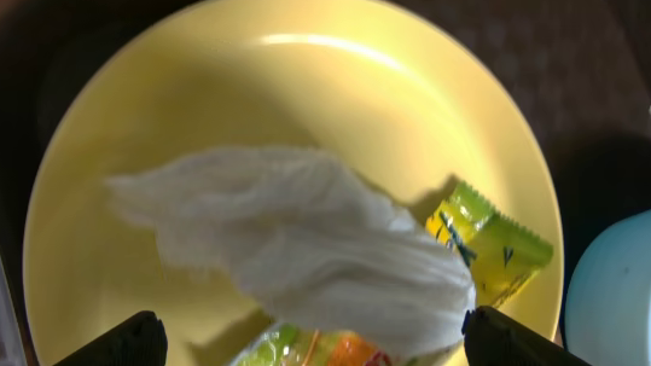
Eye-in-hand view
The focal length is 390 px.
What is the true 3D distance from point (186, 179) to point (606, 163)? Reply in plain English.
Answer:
From point (186, 179) to point (606, 163) it is 195 mm.
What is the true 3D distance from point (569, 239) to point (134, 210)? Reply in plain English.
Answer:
From point (569, 239) to point (134, 210) it is 185 mm.
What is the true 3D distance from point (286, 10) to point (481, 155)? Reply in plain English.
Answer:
From point (286, 10) to point (481, 155) it is 96 mm.
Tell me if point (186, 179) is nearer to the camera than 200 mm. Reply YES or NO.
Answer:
YES
